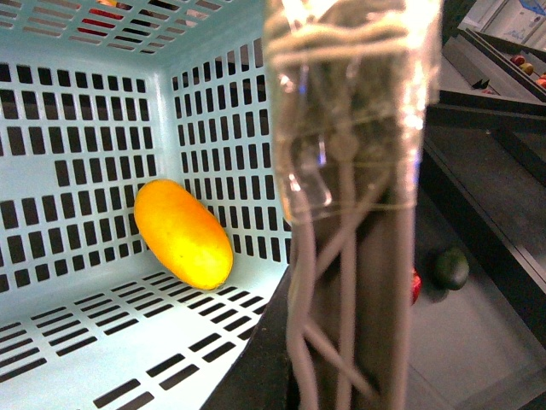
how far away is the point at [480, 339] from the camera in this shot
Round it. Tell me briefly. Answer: Roughly 26in from the viewpoint.
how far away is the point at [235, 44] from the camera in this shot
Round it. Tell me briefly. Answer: Roughly 11in from the viewpoint.
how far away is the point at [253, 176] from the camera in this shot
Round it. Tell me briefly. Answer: Roughly 11in from the viewpoint.
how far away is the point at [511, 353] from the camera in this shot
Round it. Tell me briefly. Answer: Roughly 26in from the viewpoint.
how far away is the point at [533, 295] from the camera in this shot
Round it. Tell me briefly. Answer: Roughly 28in from the viewpoint.
